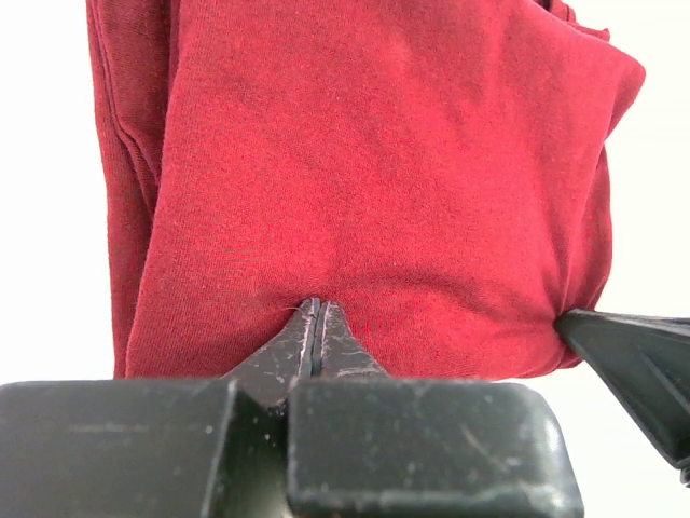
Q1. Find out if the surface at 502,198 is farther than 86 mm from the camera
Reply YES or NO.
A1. YES.

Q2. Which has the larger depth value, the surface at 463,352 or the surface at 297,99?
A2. The surface at 463,352.

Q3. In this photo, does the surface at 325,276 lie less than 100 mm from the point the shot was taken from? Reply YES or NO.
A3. NO.

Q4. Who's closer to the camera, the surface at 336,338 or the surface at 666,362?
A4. The surface at 336,338.

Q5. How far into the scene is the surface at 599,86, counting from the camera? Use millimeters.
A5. About 199 mm.

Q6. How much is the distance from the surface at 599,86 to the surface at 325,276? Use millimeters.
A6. About 166 mm.

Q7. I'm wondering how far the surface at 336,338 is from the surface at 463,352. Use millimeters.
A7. About 93 mm.

